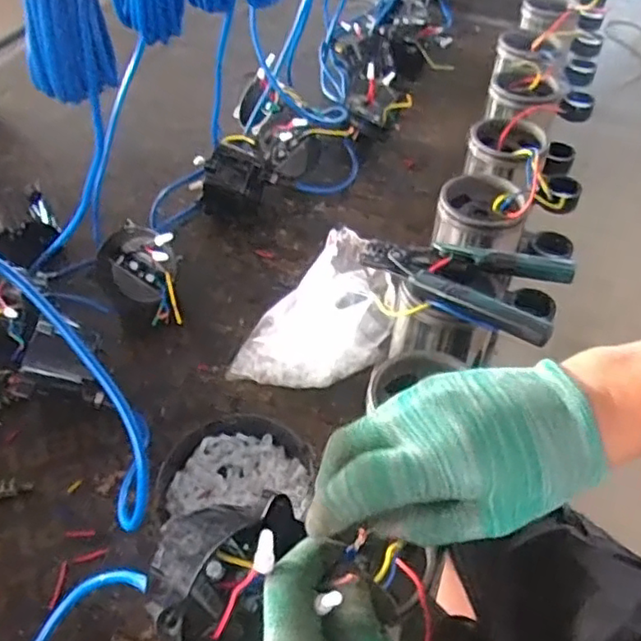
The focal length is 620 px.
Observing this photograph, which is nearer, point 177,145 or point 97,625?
point 97,625

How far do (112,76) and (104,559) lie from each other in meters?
0.42

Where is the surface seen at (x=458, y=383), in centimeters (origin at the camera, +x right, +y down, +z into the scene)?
(7.1, 3.2, 31.9)

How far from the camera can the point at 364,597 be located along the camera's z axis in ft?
1.00

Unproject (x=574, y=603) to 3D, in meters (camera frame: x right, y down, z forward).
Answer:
(0.209, 0.233, 0.511)

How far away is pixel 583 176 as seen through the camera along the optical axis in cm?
234.6

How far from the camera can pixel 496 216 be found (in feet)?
2.11

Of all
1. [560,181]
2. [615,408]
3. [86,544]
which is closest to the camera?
[615,408]

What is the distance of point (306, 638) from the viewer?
0.903 ft

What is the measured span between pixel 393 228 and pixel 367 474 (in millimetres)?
651

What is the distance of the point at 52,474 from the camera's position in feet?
2.02

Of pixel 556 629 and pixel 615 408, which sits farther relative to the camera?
pixel 556 629

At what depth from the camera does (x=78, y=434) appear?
643mm

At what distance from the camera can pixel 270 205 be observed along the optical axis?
890mm

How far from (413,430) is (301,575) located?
0.09 m

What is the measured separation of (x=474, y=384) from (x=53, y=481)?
0.47 meters

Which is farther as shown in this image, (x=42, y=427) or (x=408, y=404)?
(x=42, y=427)

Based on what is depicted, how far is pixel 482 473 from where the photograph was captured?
0.938 feet

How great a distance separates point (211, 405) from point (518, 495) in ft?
1.45

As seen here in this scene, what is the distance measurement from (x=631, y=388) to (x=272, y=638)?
212 millimetres

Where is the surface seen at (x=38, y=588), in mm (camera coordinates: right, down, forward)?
(-247, 235, 542)

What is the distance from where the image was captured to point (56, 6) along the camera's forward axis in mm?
450

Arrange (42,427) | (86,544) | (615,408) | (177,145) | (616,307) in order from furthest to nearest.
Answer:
(616,307) → (177,145) → (42,427) → (86,544) → (615,408)
